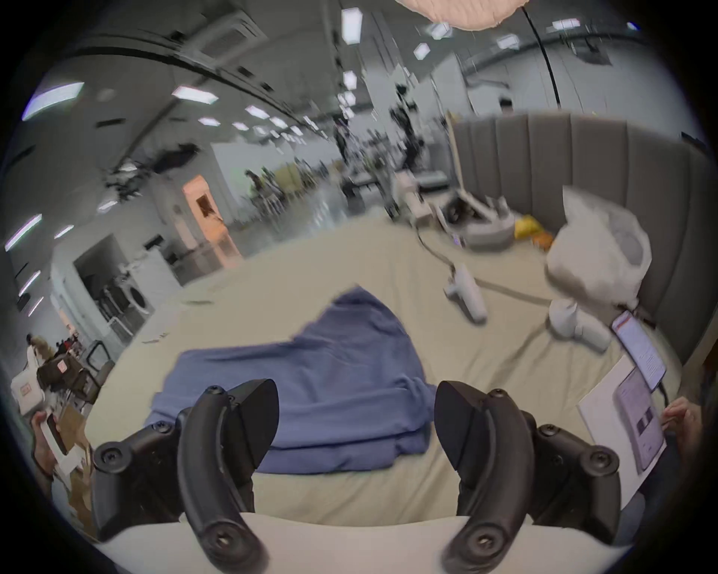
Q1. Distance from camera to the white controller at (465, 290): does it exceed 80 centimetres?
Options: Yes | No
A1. No

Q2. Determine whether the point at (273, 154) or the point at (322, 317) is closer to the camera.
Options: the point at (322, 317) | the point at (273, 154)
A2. the point at (322, 317)

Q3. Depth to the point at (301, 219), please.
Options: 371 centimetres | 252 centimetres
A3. 371 centimetres

